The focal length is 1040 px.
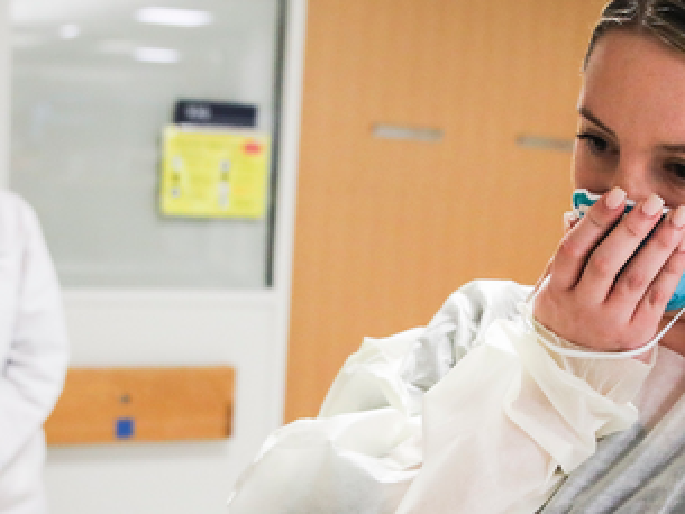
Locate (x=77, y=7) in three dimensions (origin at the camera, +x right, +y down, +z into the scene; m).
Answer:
(-0.70, -0.66, 2.81)

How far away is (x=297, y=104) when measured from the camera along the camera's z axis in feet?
9.86

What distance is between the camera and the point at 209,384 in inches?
115

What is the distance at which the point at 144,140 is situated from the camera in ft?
9.60

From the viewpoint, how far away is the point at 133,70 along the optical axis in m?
2.89

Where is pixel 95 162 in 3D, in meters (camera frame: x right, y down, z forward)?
(-0.67, -0.26, 2.88)

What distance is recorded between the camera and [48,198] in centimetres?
285

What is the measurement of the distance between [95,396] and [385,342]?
1.88 metres

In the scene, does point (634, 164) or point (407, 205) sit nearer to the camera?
point (634, 164)

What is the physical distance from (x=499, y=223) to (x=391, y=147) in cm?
46

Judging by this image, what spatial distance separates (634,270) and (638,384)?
109 millimetres

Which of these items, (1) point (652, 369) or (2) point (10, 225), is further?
(2) point (10, 225)

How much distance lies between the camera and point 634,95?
91cm

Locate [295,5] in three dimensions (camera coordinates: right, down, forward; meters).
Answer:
(-0.13, -0.70, 2.95)

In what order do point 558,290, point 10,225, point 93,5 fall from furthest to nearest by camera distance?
point 93,5, point 10,225, point 558,290

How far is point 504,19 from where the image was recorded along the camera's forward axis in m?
3.29

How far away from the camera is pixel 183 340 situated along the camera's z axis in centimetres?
294

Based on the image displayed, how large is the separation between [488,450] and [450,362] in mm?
186

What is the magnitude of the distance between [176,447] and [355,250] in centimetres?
80

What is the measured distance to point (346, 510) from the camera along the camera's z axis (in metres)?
0.87

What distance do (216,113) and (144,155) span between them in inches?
9.1

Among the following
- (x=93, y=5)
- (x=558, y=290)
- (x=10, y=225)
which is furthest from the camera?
(x=93, y=5)

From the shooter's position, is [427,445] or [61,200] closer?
[427,445]
